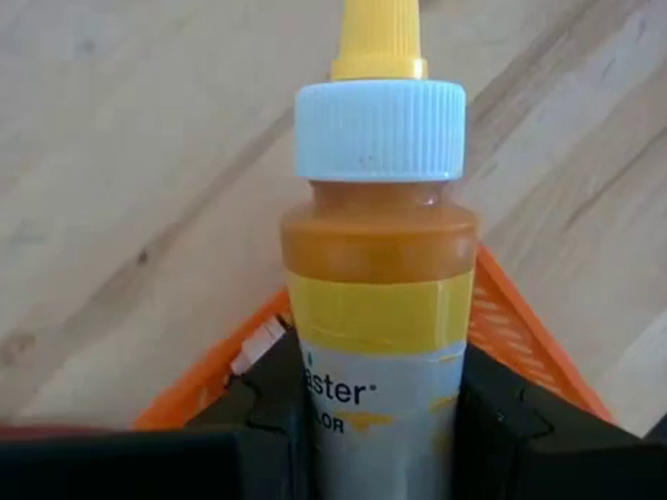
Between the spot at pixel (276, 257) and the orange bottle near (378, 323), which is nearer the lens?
orange bottle near (378, 323)
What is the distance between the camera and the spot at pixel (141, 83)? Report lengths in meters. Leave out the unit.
0.166
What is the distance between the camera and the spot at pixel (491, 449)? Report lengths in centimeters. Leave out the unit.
6.7
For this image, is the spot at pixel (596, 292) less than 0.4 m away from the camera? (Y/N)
Y
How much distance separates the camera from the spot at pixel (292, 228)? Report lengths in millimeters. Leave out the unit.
70
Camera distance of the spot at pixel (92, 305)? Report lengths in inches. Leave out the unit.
6.7
